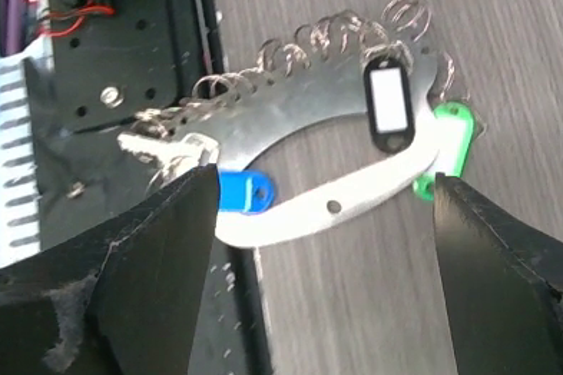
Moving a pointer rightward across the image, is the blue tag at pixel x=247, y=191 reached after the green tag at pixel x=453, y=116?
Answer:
no
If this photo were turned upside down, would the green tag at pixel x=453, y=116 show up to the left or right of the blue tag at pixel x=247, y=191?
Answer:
left
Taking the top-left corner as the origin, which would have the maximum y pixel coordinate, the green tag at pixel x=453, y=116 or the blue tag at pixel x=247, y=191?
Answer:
the blue tag
